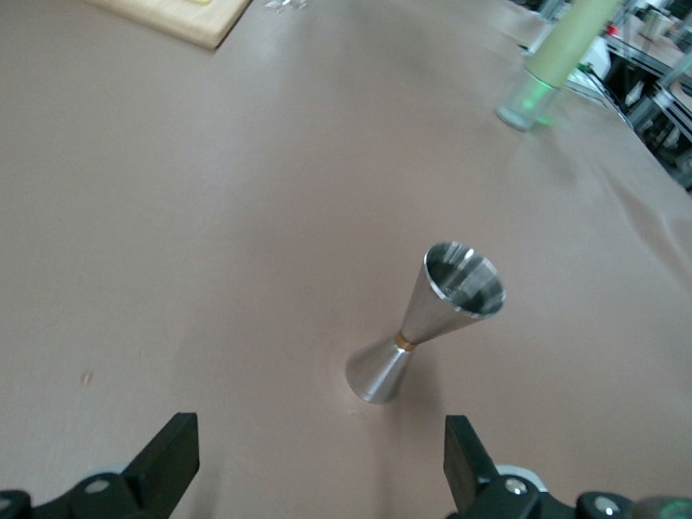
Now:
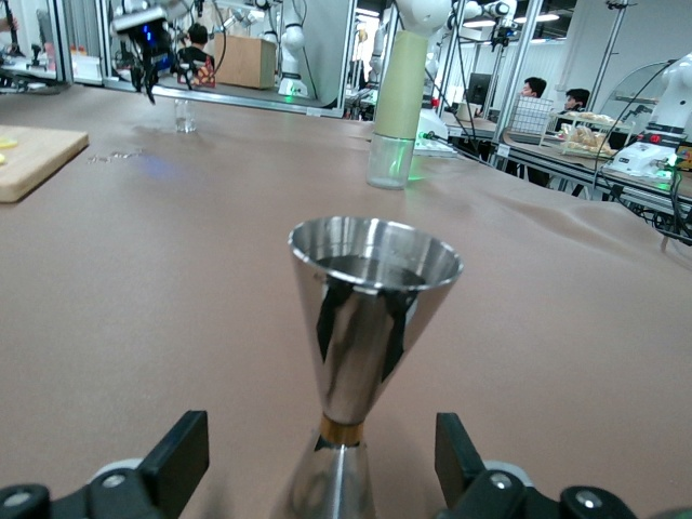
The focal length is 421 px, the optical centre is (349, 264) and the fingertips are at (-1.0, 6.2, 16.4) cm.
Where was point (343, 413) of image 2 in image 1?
[410, 335]
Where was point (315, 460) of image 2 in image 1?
[387, 348]
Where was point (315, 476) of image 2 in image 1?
[379, 355]
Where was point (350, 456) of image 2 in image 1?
[404, 355]
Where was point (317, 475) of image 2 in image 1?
[381, 355]
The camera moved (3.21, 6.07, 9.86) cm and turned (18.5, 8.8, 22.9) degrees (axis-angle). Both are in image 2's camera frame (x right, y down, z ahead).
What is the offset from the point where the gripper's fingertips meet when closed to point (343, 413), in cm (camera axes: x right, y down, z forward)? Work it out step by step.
Match in image 1: (410, 335)
Lens distortion: small
Corrected for the turn = (410, 335) rotated by (-18.5, -8.8, -22.9) degrees = (402, 462)
Disparity in x = 402 − 343 = 59 px
Pixels from centre = 402 − 349 = 53 px
Depth = (focal length × move right − pixels from centre × move ahead) ÷ disparity = (421 × 3.21 − 53 × 9.86) ÷ 59 = (1351.41 − 522.58) ÷ 59 = 828.83 ÷ 59 = 14.0 cm
Right of the camera = (x − centre x) × depth ÷ focal length = (343 − 349) × 14.0 ÷ 421 = -0.2 cm
Down from the camera = (y − centre y) × depth ÷ focal length = (413 − 264) × 14.0 ÷ 421 = 5.0 cm
Offset = (right, down, depth) − fingertips = (-0.2, 5.0, 14.0) − (-1.0, 6.2, 16.4) = (0.8, -1.2, -2.4) cm
Between the fingers? maybe
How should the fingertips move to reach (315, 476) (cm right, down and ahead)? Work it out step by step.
Match in image 1: (379, 355)
Lens distortion: small
Corrected for the turn = (379, 355) rotated by (-18.5, -8.8, -22.9) degrees = (382, 500)
Disparity in x = 382 − 315 = 67 px
Pixels from centre = 382 − 349 = 33 px
Depth = (focal length × move right − pixels from centre × move ahead) ÷ disparity = (421 × 3.21 − 33 × 9.86) ÷ 67 = (1351.41 − 325.38) ÷ 67 = 1026.03 ÷ 67 = 15.3 cm
Right of the camera = (x − centre x) × depth ÷ focal length = (315 − 349) × 15.3 ÷ 421 = -1.2 cm
Down from the camera = (y − centre y) × depth ÷ focal length = (476 − 264) × 15.3 ÷ 421 = 7.7 cm
Offset = (right, down, depth) − fingertips = (-1.2, 7.7, 15.3) − (-1.0, 6.2, 16.4) = (-0.2, 1.5, -1.1) cm
Between the fingers? maybe
